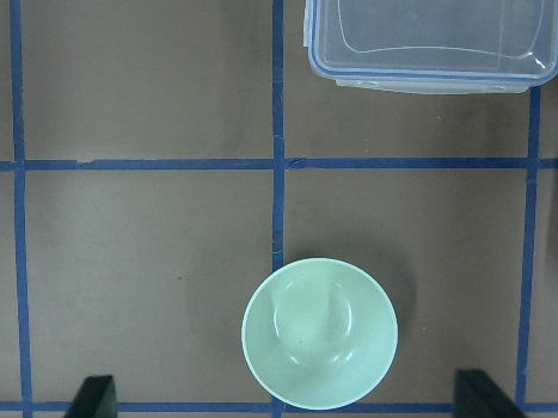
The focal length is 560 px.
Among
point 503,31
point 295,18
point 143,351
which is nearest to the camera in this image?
point 503,31

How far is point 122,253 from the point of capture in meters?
0.53

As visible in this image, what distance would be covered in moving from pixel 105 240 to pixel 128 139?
0.10m

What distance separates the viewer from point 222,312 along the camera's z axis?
1.767 feet

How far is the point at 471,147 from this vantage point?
20.90 inches

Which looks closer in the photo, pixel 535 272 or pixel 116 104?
pixel 116 104

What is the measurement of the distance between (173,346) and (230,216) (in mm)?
139

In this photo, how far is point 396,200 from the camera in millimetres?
534

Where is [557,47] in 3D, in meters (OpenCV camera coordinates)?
(0.219, -0.128, 0.448)

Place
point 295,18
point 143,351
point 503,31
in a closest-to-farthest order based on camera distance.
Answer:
point 503,31, point 295,18, point 143,351

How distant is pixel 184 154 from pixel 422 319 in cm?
27.7

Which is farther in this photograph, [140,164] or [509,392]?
[509,392]

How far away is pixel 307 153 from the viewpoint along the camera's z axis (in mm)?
523

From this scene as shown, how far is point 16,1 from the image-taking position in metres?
0.49

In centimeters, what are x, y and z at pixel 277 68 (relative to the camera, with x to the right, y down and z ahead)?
(-0.1, -13.0, 51.1)

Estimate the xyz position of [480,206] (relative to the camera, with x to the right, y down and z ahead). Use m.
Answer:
(0.190, -0.003, 0.539)

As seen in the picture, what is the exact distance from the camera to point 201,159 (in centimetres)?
51.8

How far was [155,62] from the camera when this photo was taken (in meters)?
0.50

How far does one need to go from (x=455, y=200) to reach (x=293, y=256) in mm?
162

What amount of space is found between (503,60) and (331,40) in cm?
14.4

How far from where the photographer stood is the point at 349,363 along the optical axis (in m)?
0.53

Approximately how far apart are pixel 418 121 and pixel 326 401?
0.27 metres

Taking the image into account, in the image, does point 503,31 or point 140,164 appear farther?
point 140,164
